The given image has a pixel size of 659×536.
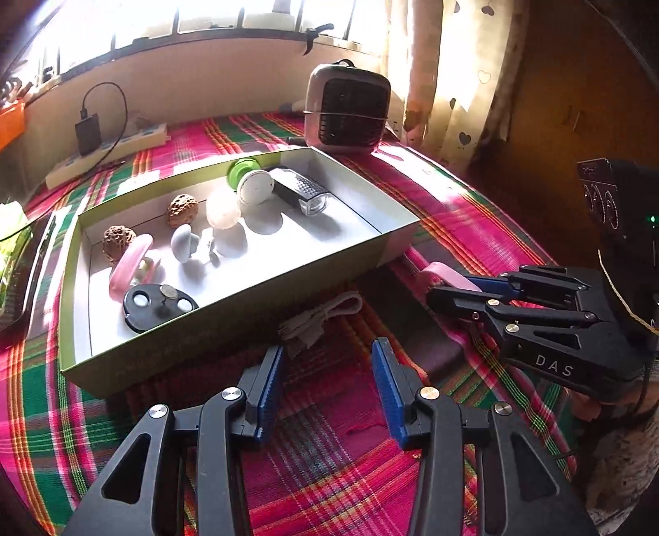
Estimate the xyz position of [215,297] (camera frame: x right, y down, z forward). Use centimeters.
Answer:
(-7.0, 1.1, 14.5)

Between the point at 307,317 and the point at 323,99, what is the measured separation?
11.01 inches

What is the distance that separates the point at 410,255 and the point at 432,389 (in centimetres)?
14.5

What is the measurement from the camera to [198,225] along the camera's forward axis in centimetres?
18.5

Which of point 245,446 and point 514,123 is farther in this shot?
point 514,123

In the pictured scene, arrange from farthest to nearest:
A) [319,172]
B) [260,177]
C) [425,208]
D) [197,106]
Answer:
[197,106], [425,208], [319,172], [260,177]

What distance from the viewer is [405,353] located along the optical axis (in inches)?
5.66

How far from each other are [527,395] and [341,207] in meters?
0.227

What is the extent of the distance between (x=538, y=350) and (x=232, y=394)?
12.7 cm

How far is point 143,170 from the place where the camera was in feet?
0.797

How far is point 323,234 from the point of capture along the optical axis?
20.1 centimetres

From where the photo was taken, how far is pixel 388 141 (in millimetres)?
453

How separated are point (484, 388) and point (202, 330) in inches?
6.65

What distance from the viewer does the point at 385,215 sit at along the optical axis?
20.3 centimetres

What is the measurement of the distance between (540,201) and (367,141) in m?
0.838

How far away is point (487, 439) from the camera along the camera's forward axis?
5.8 cm

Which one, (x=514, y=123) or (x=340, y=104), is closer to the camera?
(x=340, y=104)

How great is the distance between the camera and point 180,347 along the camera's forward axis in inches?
4.09

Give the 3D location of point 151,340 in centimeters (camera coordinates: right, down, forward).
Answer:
(-7.7, 2.6, 8.8)

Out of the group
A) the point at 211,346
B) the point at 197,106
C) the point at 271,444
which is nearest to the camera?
the point at 271,444

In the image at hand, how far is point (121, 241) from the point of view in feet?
0.431

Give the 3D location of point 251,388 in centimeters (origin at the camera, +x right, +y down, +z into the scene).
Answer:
(-2.8, 3.8, 8.1)

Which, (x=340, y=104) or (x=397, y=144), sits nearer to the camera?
(x=340, y=104)
